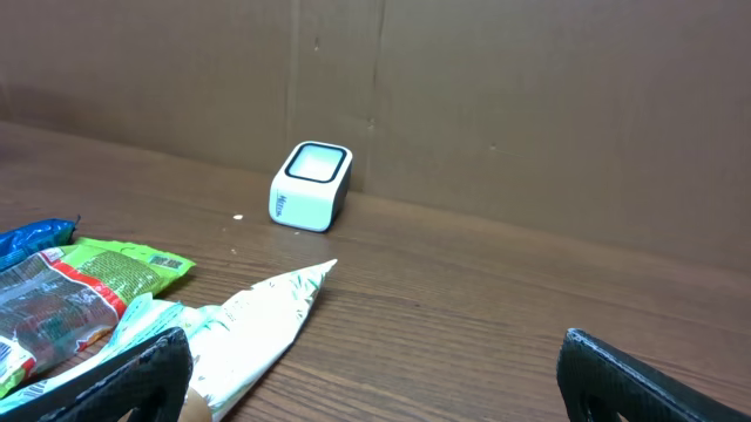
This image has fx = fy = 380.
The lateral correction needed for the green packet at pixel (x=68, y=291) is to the left.
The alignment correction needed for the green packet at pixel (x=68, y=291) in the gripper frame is 255 millimeters left and 122 millimeters down.
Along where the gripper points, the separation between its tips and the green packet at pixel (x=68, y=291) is 184 millimeters.
